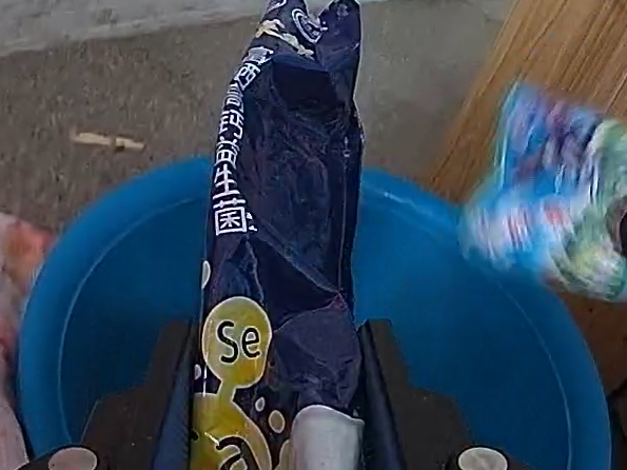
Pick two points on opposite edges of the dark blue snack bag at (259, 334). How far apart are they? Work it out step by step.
Actual size: about 2.9 cm
Edges: (198, 330), (359, 342)
Apparent size = sqrt((359 - 198)^2 + (342 - 330)^2) = 161 px
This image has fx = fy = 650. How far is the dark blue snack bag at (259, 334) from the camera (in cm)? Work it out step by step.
Distance = focal length * actual size / apparent size = 650 * 2.9 / 161 = 11.7 cm
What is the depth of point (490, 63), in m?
0.75
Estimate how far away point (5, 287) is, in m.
0.28
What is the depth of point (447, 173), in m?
0.85
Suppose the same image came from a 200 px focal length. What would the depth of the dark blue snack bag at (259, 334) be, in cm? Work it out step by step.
Distance = focal length * actual size / apparent size = 200 * 2.9 / 161 = 3.6 cm
